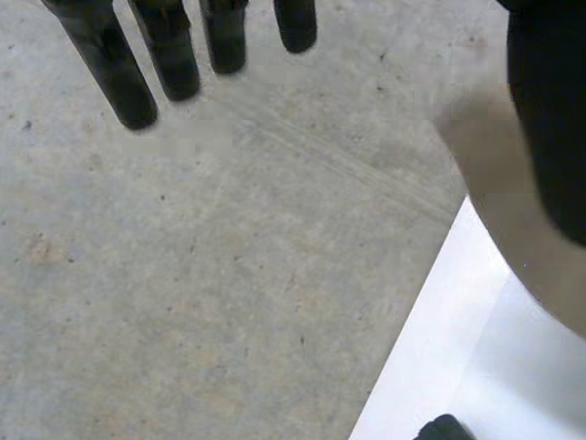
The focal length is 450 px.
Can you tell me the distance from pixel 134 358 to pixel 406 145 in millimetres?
400

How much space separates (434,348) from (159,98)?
0.402 m

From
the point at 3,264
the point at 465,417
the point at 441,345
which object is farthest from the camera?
the point at 3,264

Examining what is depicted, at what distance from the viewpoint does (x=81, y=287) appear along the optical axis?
50.8cm

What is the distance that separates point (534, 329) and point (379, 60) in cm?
36.8

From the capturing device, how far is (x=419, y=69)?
54.1 centimetres

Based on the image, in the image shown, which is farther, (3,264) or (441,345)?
(3,264)

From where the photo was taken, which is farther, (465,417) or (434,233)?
(434,233)

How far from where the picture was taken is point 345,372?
0.523 meters

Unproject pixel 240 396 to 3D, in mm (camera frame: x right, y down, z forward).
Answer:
(-60, 201, 515)

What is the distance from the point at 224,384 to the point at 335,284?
171mm

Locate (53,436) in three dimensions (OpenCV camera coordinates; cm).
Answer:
(-26.4, 23.8, 50.1)

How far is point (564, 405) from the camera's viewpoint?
0.778 feet

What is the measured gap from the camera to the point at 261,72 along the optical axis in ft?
1.736

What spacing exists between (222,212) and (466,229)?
0.900 feet

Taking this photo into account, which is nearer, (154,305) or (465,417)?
(465,417)

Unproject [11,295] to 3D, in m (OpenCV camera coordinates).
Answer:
(-0.311, 0.083, 0.503)

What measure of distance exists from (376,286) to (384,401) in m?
0.127

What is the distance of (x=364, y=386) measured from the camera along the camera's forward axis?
52.4 cm

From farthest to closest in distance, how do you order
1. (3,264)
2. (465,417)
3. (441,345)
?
(3,264)
(441,345)
(465,417)

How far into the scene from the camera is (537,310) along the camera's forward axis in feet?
0.975

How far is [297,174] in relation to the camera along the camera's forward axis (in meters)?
0.528

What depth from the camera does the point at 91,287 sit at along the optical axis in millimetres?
508
